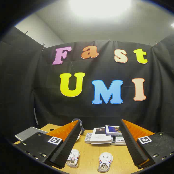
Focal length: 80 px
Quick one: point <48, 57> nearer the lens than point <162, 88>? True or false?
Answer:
False
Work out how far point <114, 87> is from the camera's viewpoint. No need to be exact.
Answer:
82 centimetres
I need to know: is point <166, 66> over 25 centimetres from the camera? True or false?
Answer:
True
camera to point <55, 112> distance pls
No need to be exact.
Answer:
97 centimetres
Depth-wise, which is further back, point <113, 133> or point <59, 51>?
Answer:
Point <59, 51>
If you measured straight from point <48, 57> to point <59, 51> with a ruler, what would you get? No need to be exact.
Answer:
22 centimetres
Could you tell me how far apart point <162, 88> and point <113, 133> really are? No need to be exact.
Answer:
76 centimetres
